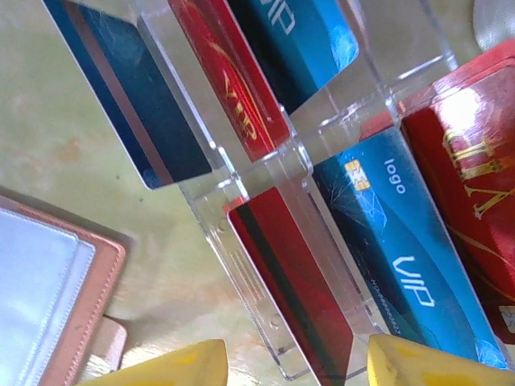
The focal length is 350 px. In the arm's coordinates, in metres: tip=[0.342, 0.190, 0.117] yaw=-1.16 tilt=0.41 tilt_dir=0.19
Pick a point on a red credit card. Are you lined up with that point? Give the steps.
Red credit card: at (491, 152)
Going straight down, the gripper lands at: (278, 275)
Gap right in the picture ~ 0.057 m
Gap up in the picture ~ 0.053 m
Picture right, in the arm's axes = (cos(yaw), sin(yaw)) = (cos(-1.16), sin(-1.16)) = (0.399, -0.917)
Picture up, in the arm's axes = (-sin(yaw), cos(yaw)) = (0.917, 0.399)
Move = gap right * picture right + gap up * picture up = 0.057 * (0.399, -0.917) + 0.053 * (0.917, 0.399) = (0.071, -0.031) m
Target = tip + move = (0.342, 0.190) + (0.071, -0.031) = (0.413, 0.159) m
Length of the move = sqrt(0.071**2 + (-0.031)**2) = 0.077 m
Lined up (within 0.02 m)? 0.077 >= 0.02, so no
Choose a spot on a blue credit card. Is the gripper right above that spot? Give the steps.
Blue credit card: at (168, 160)
Going straight down, the gripper lands at: (278, 275)
Gap right in the picture ~ -0.048 m
Gap up in the picture ~ 0.060 m
Picture right, in the arm's axes = (cos(yaw), sin(yaw)) = (cos(-1.16), sin(-1.16)) = (0.399, -0.917)
Picture up, in the arm's axes = (-sin(yaw), cos(yaw)) = (0.917, 0.399)
Move = gap right * picture right + gap up * picture up = -0.048 * (0.399, -0.917) + 0.060 * (0.917, 0.399) = (0.036, 0.068) m
Target = tip + move = (0.342, 0.190) + (0.036, 0.068) = (0.378, 0.258) m
Length of the move = sqrt(0.036**2 + 0.068**2) = 0.077 m
Lined up (within 0.02 m)? 0.077 >= 0.02, so no
